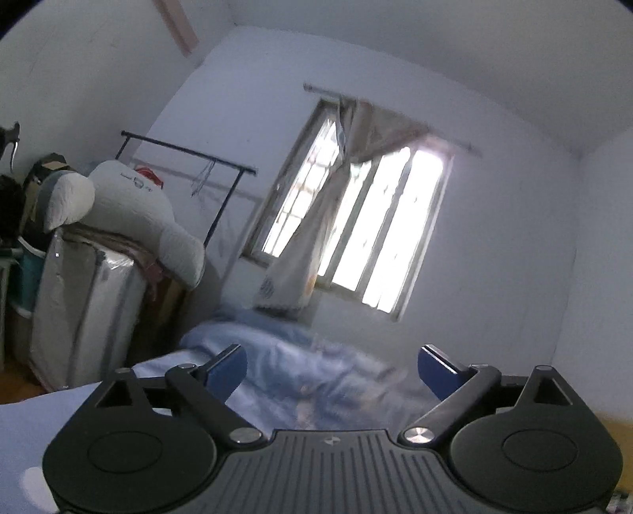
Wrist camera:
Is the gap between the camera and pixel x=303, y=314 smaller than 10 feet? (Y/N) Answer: Y
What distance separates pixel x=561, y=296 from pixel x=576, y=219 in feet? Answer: About 2.1 feet, straight-line.
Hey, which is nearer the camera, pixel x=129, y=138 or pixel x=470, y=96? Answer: It looks like pixel x=129, y=138 is nearer.
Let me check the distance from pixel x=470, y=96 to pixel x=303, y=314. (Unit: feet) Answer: About 6.4 feet.
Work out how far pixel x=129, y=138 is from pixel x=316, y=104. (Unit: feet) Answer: Close to 4.1 feet.
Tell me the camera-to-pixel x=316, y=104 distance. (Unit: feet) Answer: The camera is 5.5 feet from pixel x=316, y=104.
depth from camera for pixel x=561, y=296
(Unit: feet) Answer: 5.1 feet, roughly.
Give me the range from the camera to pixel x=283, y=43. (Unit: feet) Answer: About 5.8 feet.
